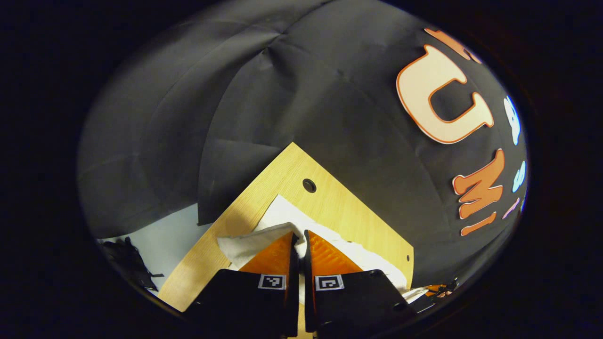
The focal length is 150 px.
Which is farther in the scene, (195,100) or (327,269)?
(195,100)

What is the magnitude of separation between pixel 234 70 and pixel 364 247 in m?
0.797

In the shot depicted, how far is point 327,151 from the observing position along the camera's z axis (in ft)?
1.884

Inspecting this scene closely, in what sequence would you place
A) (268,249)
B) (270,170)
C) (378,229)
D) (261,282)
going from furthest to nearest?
(378,229) > (270,170) > (268,249) > (261,282)

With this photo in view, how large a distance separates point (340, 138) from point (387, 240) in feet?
2.155

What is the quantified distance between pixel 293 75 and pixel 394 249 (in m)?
1.009

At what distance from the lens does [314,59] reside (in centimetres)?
29.0

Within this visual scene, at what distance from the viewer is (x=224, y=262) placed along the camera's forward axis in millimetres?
217

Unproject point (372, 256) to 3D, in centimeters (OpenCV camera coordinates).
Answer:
(29.3, 39.6, 47.7)

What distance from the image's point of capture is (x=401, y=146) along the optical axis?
43.4cm

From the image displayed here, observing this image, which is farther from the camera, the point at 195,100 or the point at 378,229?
the point at 378,229

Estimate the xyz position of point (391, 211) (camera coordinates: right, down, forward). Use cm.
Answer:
(45.3, 22.3, 63.9)

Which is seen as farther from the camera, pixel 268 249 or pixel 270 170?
pixel 270 170

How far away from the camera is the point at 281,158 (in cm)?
53.5

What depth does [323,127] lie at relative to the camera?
0.502 meters

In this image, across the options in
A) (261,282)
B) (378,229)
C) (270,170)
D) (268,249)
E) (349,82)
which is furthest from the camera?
(378,229)

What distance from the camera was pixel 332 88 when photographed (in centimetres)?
37.4

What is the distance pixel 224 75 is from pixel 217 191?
578mm

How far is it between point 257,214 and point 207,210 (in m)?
0.575

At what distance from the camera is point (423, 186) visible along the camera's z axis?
0.486m

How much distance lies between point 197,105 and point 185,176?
14.82 inches

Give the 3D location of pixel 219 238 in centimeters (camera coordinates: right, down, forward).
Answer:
(-15.8, 14.7, 23.5)

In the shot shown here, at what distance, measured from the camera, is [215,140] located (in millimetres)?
439
